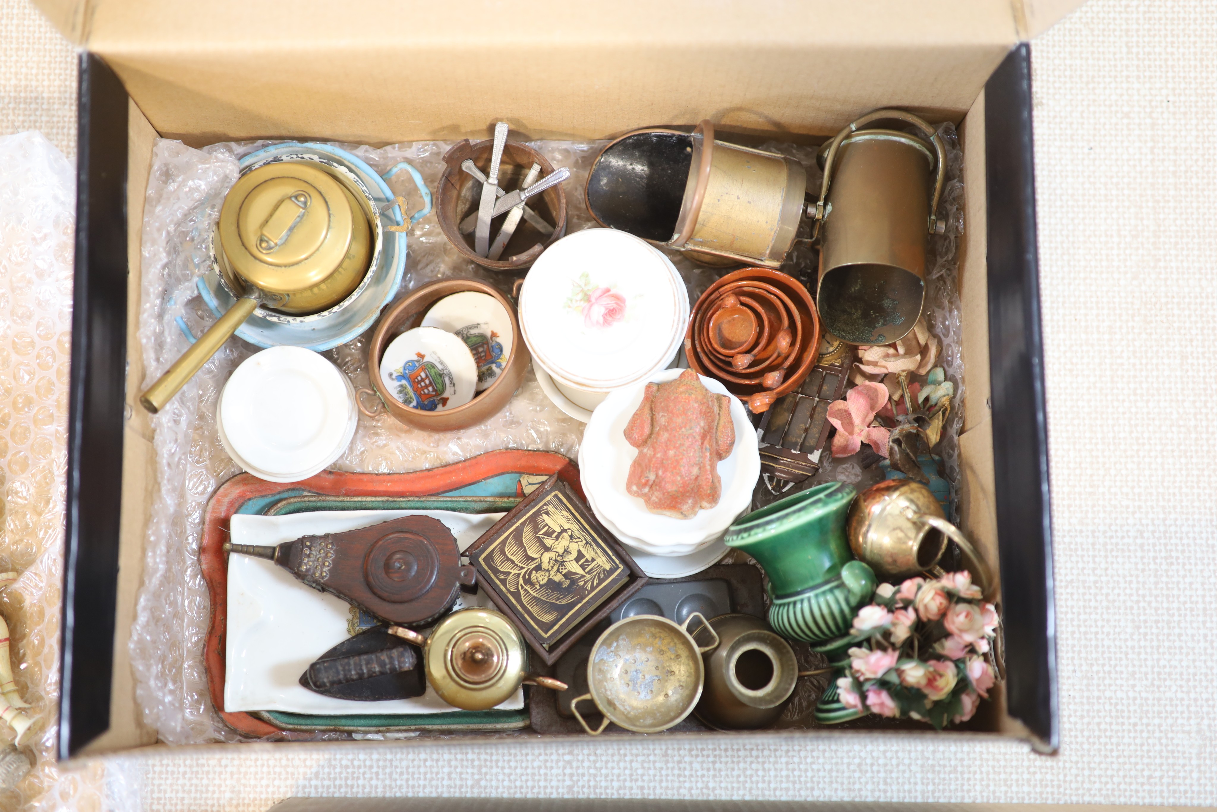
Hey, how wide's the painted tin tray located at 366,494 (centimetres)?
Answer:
approx. 13.7 cm
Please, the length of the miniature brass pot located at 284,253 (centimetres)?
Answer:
approx. 9.4 cm
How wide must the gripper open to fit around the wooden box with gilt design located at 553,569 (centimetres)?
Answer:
approx. 4.4 cm
